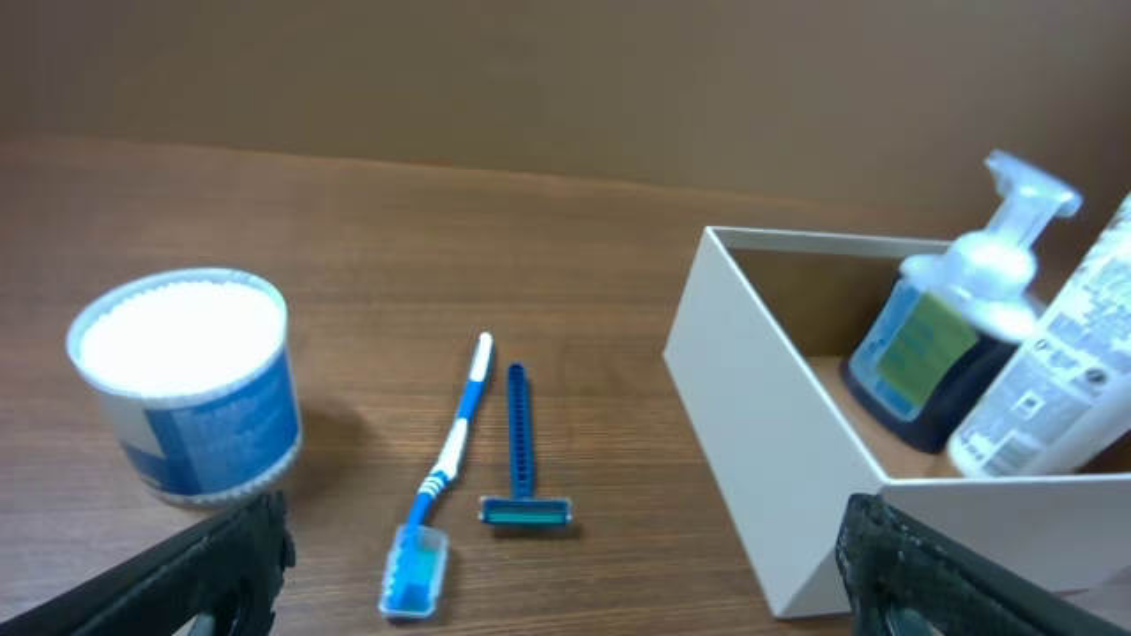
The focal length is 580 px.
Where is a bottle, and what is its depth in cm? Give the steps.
Location: (956, 320)
Edge pixels: (874, 416), (1059, 181)
Size in the image = √((1059 − 874)² + (416 − 181)²) = 299 px
Physical size ≈ 16.5 cm
Distance = focal length × physical size / size in the image = 580 × 16.5 / 299 = 32.0 cm
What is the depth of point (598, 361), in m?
0.390
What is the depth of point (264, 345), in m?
0.246
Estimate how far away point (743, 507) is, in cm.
29.4
